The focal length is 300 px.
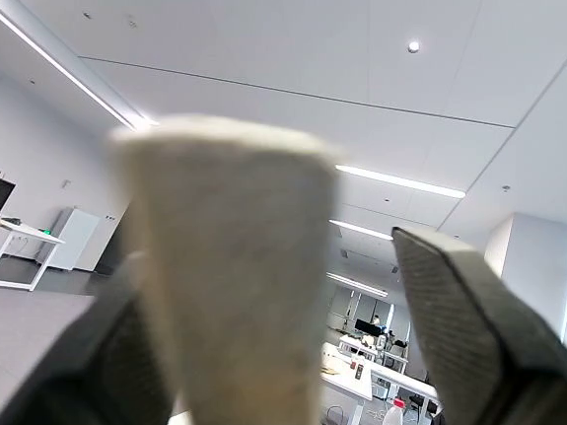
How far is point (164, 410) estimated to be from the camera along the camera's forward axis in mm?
64

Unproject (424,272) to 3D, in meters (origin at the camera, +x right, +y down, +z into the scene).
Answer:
(0.036, 0.015, 0.075)

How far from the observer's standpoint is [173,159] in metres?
0.054

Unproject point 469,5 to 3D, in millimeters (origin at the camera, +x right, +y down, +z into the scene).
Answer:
(882, -980, 1461)

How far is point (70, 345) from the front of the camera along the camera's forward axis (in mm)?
51

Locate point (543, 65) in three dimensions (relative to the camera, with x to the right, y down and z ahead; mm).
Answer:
(1343, -758, 1571)

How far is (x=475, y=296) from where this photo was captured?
59 mm

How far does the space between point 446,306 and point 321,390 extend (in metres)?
0.037

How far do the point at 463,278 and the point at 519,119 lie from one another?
2.393m

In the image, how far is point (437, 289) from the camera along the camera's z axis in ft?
0.229

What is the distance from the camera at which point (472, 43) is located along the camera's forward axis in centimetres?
161.0

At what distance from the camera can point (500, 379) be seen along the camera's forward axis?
51 mm

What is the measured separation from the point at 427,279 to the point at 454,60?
6.800 ft

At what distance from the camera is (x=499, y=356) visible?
5.2 cm

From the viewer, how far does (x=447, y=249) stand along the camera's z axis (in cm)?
7.0

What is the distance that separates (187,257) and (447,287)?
56mm

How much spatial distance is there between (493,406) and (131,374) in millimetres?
67
